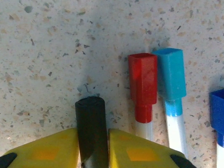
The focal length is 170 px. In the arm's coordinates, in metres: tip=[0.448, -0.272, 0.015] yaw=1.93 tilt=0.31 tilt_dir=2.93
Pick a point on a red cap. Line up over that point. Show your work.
Red cap: at (142, 79)
Spot straight below the gripper: (93, 137)
Gap right in the image ≈ 0.021 m
Gap up in the image ≈ 0.036 m
Image right, in the arm's axes = (cos(yaw), sin(yaw)) = (cos(1.93), sin(1.93)) = (-0.352, 0.936)
Image up, in the arm's axes = (-sin(yaw), cos(yaw)) = (-0.936, -0.352)
Move = gap right · image right + gap up · image up = 0.021 · (-0.352, 0.936) + 0.036 · (-0.936, -0.352) = (-0.041, 0.007) m
New position = tip + move = (0.448, -0.272) + (-0.041, 0.007) = (0.407, -0.265) m
Length of the move = √((-0.041)² + 0.007²) = 0.042 m
Lined up before moving (within 0.02 m)? 0.042 ≥ 0.02, so no
